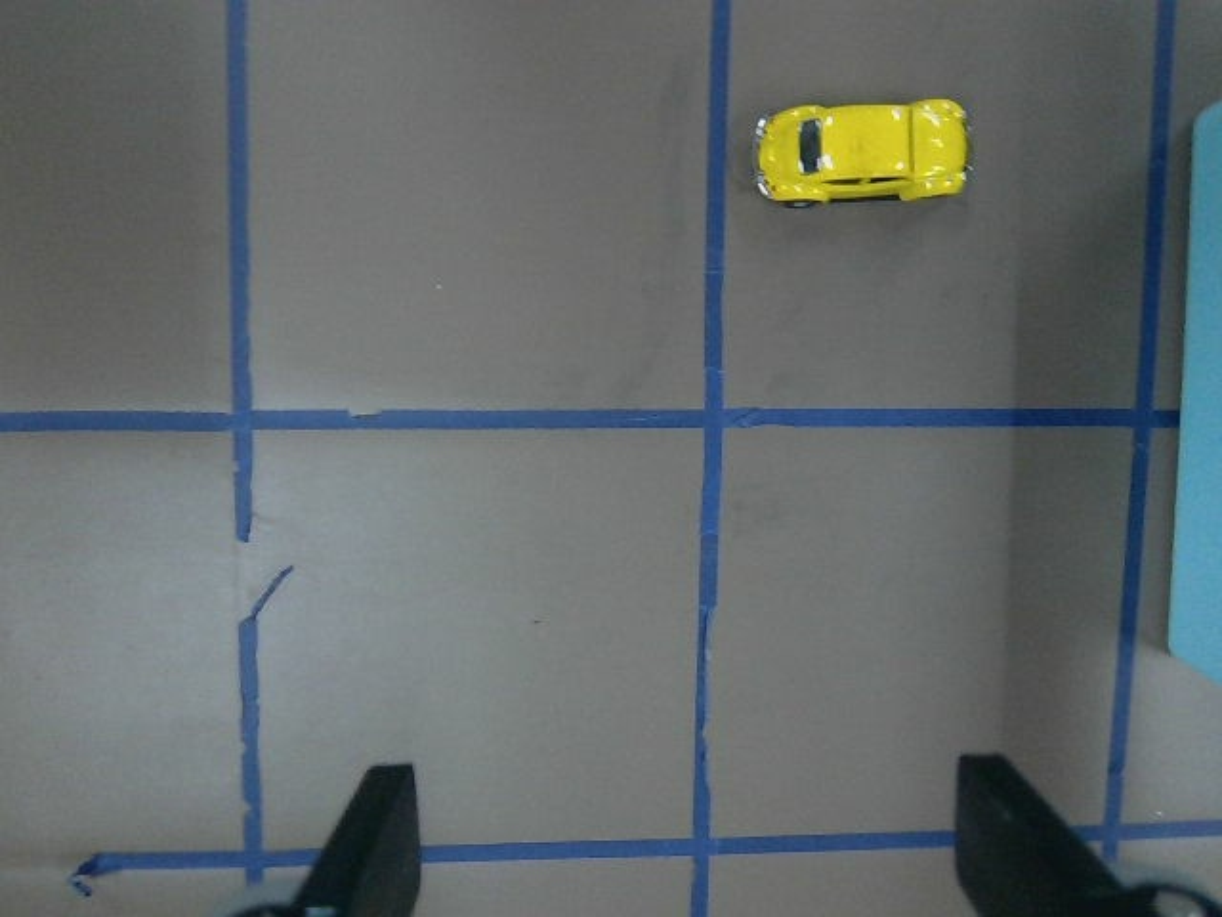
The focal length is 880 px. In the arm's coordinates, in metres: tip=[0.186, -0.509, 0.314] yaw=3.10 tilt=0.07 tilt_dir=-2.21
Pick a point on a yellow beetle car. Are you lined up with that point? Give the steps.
Yellow beetle car: pixel (821, 153)
Going straight down, the gripper lands at: (616, 545)
Error right in the picture ≈ 0.104 m
Error up in the picture ≈ 0.198 m
Picture right, in the arm's axes = (cos(yaw), sin(yaw)) = (cos(3.10), sin(3.10)) = (-0.999, 0.042)
Picture up, in the arm's axes = (-sin(yaw), cos(yaw)) = (-0.042, -0.999)
Move = error right * picture right + error up * picture up = 0.104 * (-0.999, 0.042) + 0.198 * (-0.042, -0.999) = (-0.112, -0.193) m
New position = tip + move = (0.186, -0.509) + (-0.112, -0.193) = (0.074, -0.702) m
Length of the move = sqrt((-0.112)^2 + (-0.193)^2) = 0.223 m
Lined up (within 0.02 m)? 0.223 >= 0.02, so no
